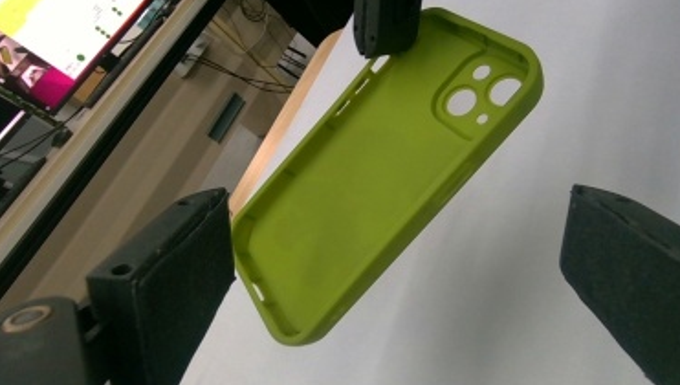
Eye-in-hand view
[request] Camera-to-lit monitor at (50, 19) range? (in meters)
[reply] Maybe 1.499 m.
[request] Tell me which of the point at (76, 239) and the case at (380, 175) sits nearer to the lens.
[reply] The case at (380, 175), it seems.
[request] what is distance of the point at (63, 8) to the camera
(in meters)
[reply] The point at (63, 8) sits about 1.513 m away.
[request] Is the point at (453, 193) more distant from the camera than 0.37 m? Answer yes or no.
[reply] No.
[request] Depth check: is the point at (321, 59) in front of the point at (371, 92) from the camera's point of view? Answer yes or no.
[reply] No.
